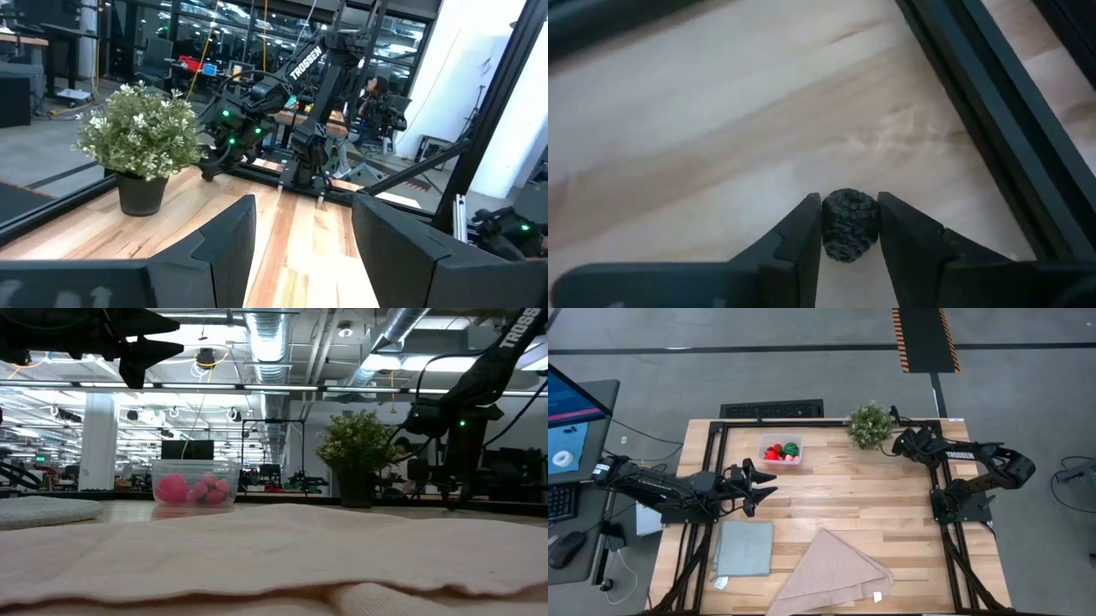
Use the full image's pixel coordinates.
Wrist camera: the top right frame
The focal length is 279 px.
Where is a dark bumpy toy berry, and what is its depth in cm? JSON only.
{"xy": [849, 224], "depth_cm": 9.8}
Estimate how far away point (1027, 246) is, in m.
0.10
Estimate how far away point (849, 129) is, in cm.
11.9
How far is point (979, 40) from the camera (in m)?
0.10
